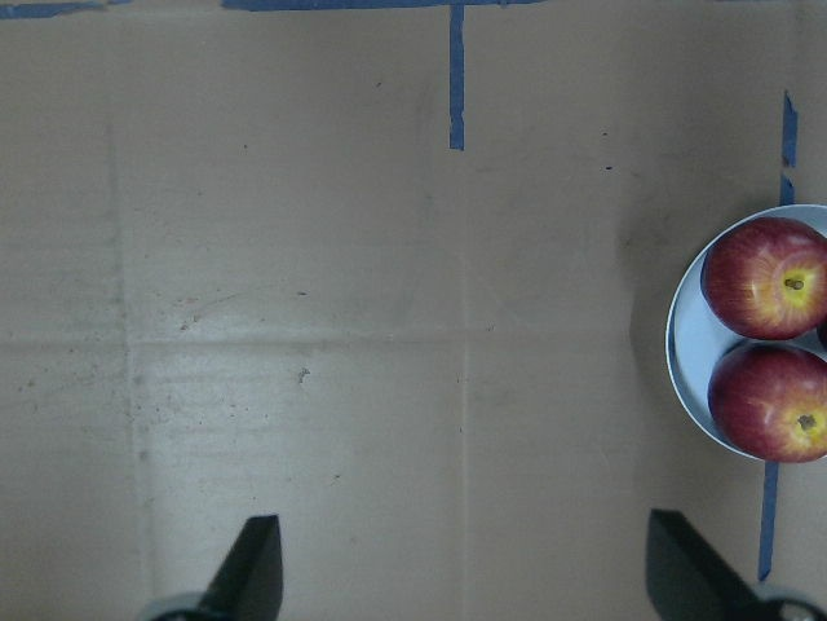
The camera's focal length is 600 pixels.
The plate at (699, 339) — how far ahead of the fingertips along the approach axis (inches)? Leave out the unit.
10.8

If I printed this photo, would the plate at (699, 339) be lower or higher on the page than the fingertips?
higher

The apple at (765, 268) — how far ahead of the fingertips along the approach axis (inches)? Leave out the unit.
8.4

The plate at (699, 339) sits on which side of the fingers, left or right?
right

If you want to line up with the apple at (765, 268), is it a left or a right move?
right

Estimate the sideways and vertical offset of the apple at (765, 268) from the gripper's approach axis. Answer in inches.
right 7.9 and up 2.4

